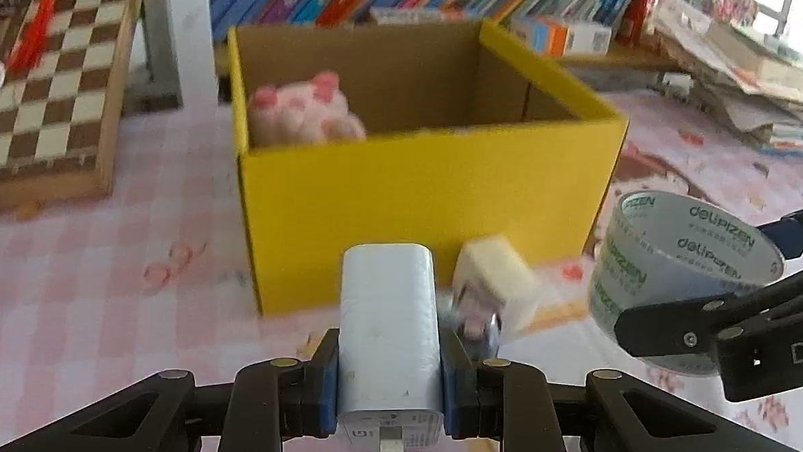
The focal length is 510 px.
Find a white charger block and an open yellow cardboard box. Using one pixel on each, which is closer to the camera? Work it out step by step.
White charger block: at (389, 327), depth ≈ 12.3 cm
Open yellow cardboard box: at (420, 191), depth ≈ 27.6 cm
Depths: 12.3 < 27.6
Answer: white charger block
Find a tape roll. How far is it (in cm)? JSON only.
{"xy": [674, 272], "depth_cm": 15.9}
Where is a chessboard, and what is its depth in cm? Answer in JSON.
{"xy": [53, 88], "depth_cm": 37.1}
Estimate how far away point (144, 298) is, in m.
0.304
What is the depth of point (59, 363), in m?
0.255
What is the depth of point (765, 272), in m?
0.176
